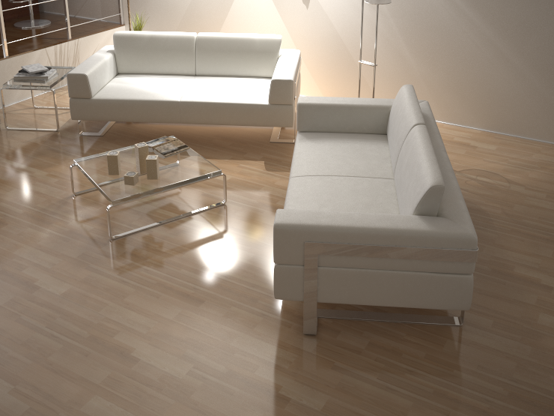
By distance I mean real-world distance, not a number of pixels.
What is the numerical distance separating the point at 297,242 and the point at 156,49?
10.1 feet

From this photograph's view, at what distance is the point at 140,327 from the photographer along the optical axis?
328 centimetres

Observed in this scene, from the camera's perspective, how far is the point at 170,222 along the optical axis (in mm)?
4138

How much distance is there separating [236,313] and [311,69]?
3.25 metres

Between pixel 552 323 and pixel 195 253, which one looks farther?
pixel 195 253

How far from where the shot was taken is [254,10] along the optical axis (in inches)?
239

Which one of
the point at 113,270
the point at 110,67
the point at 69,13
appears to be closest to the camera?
the point at 113,270

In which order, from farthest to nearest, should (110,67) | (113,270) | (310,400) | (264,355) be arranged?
(110,67), (113,270), (264,355), (310,400)

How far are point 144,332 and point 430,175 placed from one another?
153 centimetres

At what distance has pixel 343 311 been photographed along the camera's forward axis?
3382mm

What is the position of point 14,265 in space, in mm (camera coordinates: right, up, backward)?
(-1450, -310, -3737)

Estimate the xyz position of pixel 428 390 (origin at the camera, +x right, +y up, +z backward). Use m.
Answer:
(0.64, -0.75, -2.94)

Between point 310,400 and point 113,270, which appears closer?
point 310,400

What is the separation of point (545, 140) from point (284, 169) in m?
2.15

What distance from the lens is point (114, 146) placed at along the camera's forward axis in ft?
17.0

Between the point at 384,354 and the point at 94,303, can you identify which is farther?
the point at 94,303

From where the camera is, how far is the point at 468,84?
533 centimetres

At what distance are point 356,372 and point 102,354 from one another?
1.14 m

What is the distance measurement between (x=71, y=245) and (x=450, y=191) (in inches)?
85.5

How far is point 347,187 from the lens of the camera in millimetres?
3666

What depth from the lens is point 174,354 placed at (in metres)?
3.13

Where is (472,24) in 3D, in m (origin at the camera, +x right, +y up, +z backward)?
(1.57, 1.46, -5.10)

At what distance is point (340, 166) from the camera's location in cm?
390
